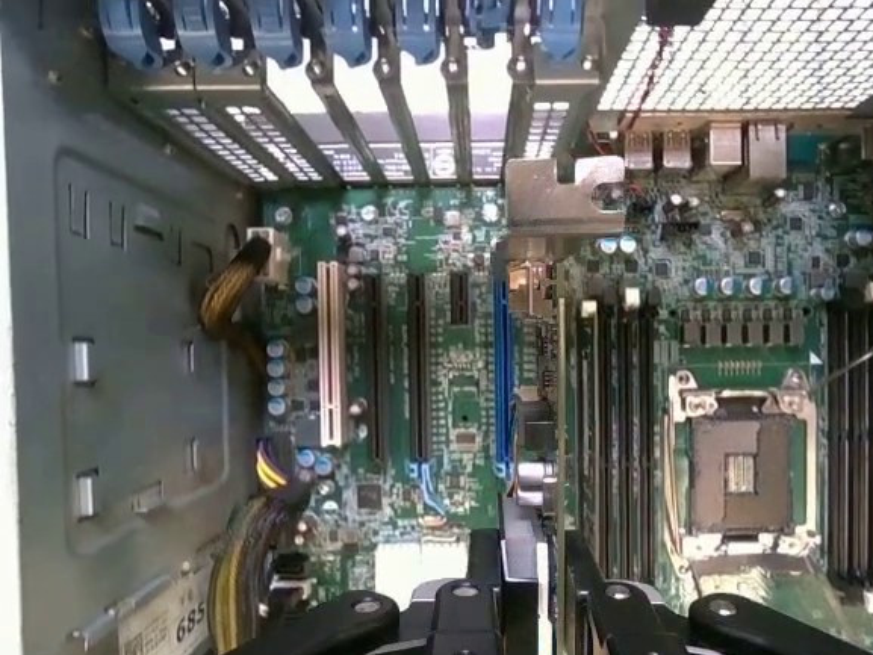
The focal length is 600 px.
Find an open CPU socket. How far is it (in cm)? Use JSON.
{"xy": [742, 468], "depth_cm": 29.1}
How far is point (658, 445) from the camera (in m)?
0.291
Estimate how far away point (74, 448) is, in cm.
16.6
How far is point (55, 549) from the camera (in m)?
0.158
